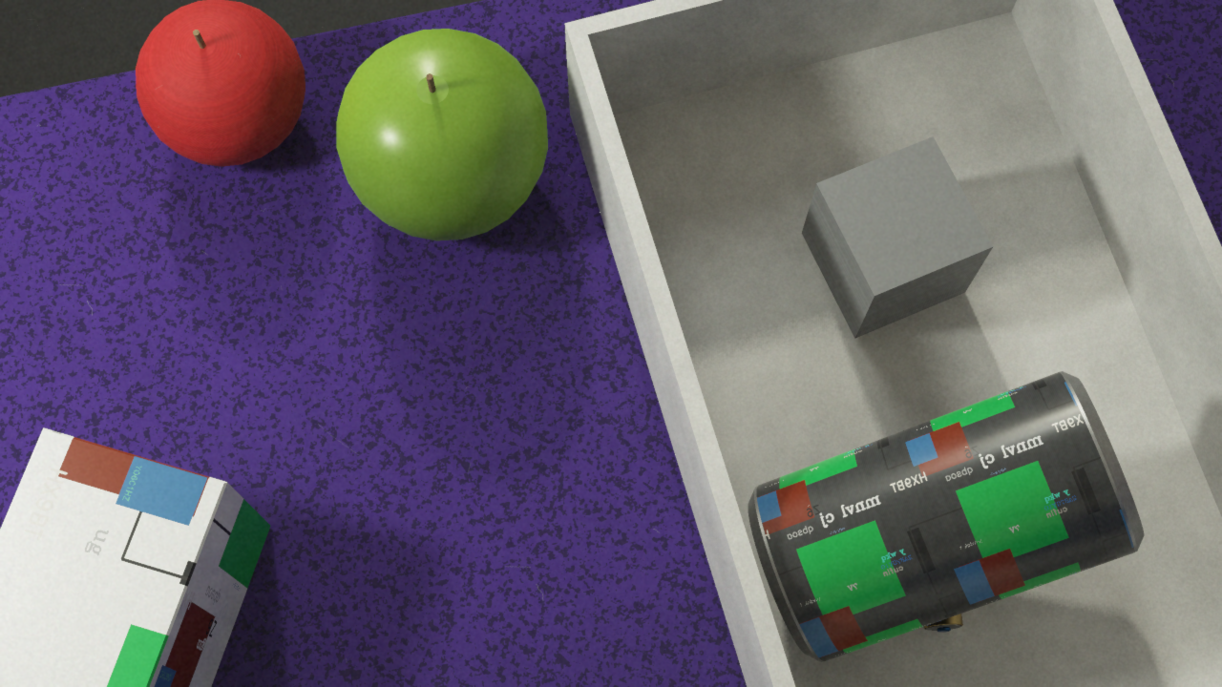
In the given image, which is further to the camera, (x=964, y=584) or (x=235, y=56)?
(x=235, y=56)

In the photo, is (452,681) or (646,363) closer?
(452,681)

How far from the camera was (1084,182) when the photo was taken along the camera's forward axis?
25.36 inches

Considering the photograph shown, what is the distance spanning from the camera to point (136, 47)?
5.481ft

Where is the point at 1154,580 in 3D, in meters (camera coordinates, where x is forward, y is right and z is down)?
(0.594, 0.205, 0.089)

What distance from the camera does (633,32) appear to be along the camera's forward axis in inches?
23.42

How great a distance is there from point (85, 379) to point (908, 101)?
35.3 cm

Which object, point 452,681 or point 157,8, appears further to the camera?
point 157,8

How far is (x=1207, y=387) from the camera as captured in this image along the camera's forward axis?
584mm

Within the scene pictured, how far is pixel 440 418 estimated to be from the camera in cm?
61.7

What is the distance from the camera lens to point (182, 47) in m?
0.60

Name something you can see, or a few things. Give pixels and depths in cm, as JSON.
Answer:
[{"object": "can", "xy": [943, 518], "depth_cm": 52.0}]

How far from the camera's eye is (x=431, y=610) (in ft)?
1.95

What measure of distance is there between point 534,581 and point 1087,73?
290mm

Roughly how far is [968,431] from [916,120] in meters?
0.17

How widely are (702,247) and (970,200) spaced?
0.367 feet

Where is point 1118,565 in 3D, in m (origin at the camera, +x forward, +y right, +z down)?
(0.596, 0.192, 0.084)

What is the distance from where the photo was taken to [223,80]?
1.966ft
